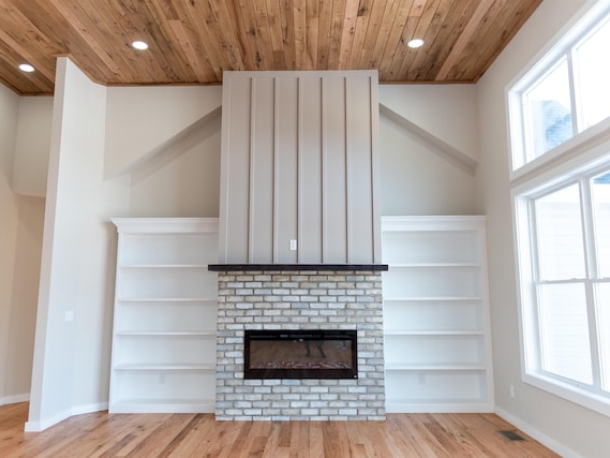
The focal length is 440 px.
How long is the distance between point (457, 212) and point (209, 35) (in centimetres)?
334

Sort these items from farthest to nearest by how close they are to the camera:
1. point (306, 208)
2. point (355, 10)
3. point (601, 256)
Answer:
point (306, 208) > point (355, 10) > point (601, 256)

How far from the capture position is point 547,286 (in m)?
3.82

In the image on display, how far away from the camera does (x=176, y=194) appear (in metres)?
5.35

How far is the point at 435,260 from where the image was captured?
5.08m

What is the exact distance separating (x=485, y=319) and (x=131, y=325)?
3937 mm

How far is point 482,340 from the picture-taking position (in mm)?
4762

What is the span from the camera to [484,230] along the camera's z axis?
15.9ft

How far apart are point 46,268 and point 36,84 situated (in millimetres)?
2287

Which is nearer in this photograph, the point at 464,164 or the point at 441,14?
the point at 441,14

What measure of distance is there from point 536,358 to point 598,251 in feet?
4.19

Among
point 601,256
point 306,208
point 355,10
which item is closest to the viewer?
point 601,256

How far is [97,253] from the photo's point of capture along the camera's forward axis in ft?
16.0

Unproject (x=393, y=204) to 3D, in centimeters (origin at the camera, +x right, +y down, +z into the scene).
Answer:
(107, -30, 530)

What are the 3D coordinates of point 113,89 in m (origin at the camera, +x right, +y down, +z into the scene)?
(-2.25, -1.63, 5.12)

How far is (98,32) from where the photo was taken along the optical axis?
4016mm

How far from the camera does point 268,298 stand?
456cm

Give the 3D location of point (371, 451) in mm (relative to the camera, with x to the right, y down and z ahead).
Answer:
(538, 1798, 3550)

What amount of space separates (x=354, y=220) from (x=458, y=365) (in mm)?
1949

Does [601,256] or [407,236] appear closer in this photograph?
[601,256]

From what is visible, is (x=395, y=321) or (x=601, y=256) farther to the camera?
(x=395, y=321)

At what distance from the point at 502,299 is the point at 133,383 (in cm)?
406

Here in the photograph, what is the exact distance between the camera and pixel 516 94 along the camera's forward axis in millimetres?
4204
